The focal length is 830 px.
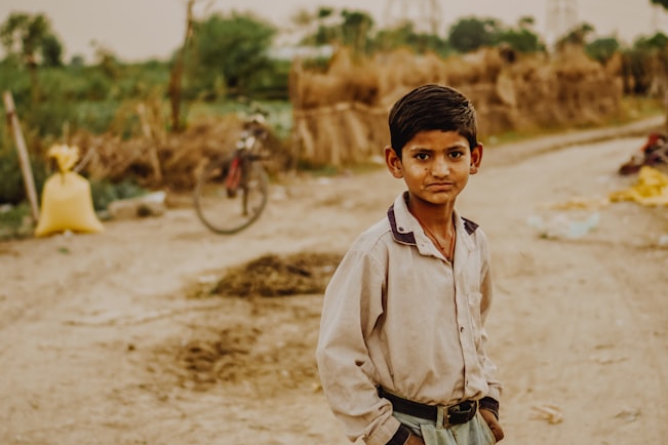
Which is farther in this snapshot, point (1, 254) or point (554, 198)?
point (554, 198)

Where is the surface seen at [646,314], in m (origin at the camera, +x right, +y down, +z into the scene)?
(2.08, 0.61, 5.52)

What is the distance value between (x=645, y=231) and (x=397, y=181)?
4.33 m

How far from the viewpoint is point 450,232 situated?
203cm

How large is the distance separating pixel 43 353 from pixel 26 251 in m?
3.16

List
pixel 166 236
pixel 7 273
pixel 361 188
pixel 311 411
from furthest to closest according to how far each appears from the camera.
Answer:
pixel 361 188
pixel 166 236
pixel 7 273
pixel 311 411

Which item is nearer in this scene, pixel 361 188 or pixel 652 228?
pixel 652 228

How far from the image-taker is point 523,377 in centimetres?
459

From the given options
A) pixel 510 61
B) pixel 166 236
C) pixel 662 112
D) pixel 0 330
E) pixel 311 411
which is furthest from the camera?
pixel 662 112

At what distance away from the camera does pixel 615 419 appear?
13.0ft

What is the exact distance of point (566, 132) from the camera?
19293 millimetres

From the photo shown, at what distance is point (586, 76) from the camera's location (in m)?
21.0

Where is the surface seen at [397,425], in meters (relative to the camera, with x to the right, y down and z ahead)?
(0.14, 0.45, 1.83)

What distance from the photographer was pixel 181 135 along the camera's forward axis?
12.0 m

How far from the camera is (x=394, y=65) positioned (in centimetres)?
1505

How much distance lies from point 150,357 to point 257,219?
4.23 m

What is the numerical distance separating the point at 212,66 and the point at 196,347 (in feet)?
103

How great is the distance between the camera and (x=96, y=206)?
10009mm

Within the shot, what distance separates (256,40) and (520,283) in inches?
1233

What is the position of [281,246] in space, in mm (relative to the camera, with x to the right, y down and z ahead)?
(-497, 230, 7855)

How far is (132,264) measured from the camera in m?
7.48

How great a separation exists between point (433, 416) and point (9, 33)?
37734 millimetres

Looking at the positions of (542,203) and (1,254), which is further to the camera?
(542,203)
